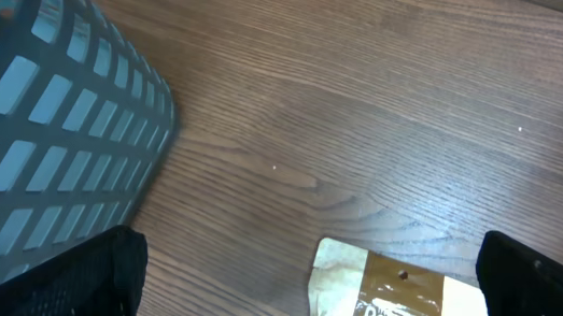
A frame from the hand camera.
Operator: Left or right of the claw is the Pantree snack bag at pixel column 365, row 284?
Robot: It's right for the Pantree snack bag at pixel column 365, row 284.
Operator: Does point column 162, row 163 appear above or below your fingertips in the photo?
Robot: In the photo, point column 162, row 163 is above the fingertips.
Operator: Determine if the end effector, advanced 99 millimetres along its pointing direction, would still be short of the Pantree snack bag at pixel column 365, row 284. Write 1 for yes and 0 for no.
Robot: 1
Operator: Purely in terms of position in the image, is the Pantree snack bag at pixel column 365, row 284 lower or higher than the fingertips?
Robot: In the image, the Pantree snack bag at pixel column 365, row 284 appears lower than the fingertips.
